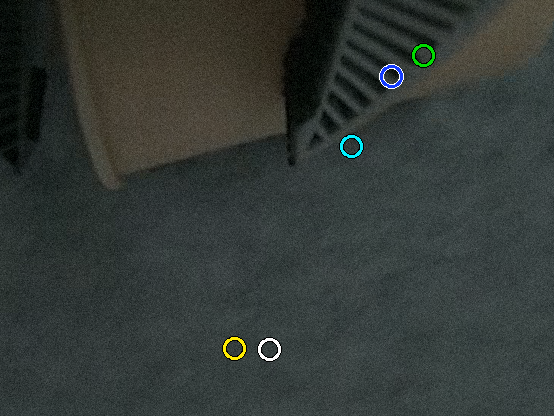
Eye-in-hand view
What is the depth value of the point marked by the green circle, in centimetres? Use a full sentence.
Measured from the camera, the point marked by the green circle is 10.0 cm away.
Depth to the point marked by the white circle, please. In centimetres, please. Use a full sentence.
From the viewpoint of this photo, the point marked by the white circle is 18.5 cm away.
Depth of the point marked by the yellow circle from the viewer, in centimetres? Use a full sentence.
Looking through the camera, the point marked by the yellow circle is about 18.3 cm away.
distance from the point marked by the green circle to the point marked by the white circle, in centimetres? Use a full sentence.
Taking depth into account, the point marked by the green circle and the point marked by the white circle are 10.6 cm apart.
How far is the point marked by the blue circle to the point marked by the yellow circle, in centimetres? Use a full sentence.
The real-world distance between the point marked by the blue circle and the point marked by the yellow circle is approximately 10.1 cm.
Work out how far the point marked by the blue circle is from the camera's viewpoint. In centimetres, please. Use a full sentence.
The point marked by the blue circle has a depth from the camera of 10.5 cm.
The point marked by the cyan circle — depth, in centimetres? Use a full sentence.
The z-distance from the camera to the point marked by the cyan circle is 17.5 cm.
